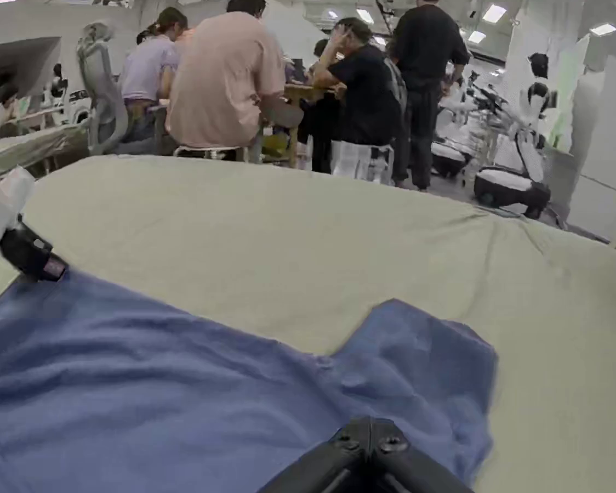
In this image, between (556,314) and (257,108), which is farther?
(257,108)

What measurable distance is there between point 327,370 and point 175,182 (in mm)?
660

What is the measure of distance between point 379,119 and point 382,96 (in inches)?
5.48

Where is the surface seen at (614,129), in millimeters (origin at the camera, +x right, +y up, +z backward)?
(2518, 1154, -1663)

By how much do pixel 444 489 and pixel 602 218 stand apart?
325.3 cm

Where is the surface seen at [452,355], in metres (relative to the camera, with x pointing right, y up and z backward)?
(0.119, -0.090, -0.228)

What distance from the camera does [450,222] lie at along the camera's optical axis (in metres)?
0.621

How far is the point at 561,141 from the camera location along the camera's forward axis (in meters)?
2.337

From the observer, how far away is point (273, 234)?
497mm

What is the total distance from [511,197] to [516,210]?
14.0 cm

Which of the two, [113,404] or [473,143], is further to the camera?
[473,143]

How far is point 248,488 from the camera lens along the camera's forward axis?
158 millimetres

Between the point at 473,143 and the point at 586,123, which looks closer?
the point at 586,123

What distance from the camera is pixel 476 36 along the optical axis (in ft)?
16.566

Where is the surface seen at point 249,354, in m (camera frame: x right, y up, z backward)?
(-0.053, -0.090, -0.256)

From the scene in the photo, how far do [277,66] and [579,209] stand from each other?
8.929 feet

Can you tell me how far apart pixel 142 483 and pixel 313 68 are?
1.961 metres

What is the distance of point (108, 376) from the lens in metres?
0.226

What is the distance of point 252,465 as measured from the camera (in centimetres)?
17.2

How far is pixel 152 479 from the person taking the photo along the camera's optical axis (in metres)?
0.156

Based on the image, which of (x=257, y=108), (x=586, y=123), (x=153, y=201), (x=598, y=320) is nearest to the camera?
(x=598, y=320)

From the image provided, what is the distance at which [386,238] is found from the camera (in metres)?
0.514

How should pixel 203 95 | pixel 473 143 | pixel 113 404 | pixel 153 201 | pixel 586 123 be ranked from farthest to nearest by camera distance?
pixel 473 143
pixel 586 123
pixel 203 95
pixel 153 201
pixel 113 404
